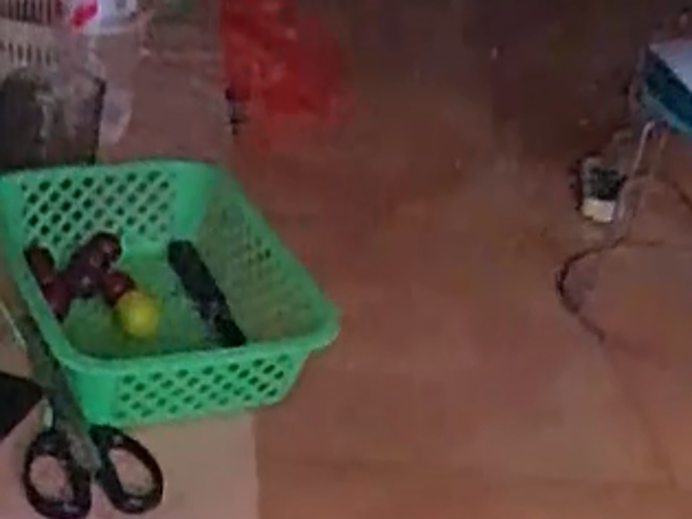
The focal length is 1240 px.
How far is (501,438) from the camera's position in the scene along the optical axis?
61.80 inches

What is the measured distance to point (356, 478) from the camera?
1.602 meters

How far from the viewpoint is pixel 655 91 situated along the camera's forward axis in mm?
1675

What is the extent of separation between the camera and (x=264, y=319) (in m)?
0.865

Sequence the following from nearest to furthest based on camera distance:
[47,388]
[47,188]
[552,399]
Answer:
1. [47,388]
2. [47,188]
3. [552,399]

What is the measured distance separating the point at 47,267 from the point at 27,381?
0.139 meters

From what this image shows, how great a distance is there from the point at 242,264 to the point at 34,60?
26.7 cm

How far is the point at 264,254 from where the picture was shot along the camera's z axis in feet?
2.846

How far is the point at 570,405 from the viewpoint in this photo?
61.98 inches

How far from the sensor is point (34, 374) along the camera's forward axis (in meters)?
0.734

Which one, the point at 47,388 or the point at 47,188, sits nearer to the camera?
the point at 47,388

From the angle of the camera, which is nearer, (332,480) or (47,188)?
(47,188)

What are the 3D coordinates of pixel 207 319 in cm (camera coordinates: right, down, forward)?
(-9.7, 4.2, 86.3)

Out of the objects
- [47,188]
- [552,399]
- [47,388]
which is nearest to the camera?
[47,388]

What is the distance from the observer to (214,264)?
879 mm

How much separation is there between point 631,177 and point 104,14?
95.9 centimetres

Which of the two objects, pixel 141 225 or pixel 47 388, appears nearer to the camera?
pixel 47 388

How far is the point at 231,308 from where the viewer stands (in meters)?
0.878

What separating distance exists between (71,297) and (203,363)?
183mm

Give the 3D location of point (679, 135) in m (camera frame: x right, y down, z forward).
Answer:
(0.419, -0.156, 1.636)

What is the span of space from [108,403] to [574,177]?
117.5cm

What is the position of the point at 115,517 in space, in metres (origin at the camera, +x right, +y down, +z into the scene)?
(-0.127, 0.143, 0.671)

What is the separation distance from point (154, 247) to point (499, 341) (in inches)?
31.71
